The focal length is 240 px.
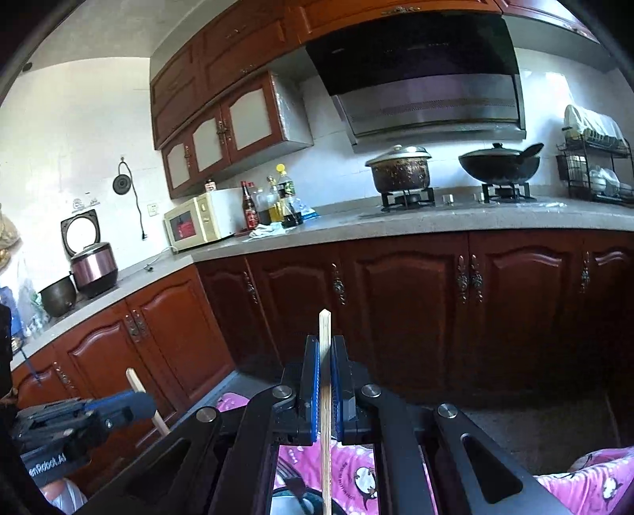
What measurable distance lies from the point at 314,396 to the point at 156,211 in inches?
71.45

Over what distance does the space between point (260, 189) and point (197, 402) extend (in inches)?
47.34

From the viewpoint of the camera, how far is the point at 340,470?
0.263 meters

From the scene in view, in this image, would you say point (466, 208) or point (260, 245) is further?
point (260, 245)

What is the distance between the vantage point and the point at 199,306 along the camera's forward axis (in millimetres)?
1162

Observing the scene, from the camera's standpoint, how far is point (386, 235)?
664 mm

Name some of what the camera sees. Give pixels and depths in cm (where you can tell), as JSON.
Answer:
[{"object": "counter", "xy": [396, 222], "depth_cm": 63.6}, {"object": "dish rack", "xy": [594, 166]}, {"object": "pot", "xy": [400, 170], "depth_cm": 73.1}, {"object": "wok", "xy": [499, 162], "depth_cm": 55.4}]

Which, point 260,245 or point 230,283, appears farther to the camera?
point 230,283

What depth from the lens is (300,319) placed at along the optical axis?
0.967 metres

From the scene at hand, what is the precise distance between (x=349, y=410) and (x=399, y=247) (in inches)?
25.92

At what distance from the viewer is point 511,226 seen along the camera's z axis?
48.4 cm

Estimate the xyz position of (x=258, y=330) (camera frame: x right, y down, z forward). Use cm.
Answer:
(-28.4, 22.7, 110.8)

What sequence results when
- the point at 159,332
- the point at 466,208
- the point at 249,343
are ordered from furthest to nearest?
the point at 249,343, the point at 159,332, the point at 466,208

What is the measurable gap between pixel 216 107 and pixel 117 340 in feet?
4.258

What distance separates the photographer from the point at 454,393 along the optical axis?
2.560ft

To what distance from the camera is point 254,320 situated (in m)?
1.091

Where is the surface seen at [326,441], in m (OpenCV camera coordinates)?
(0.004, 0.085, 0.110)

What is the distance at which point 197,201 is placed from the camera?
1223mm
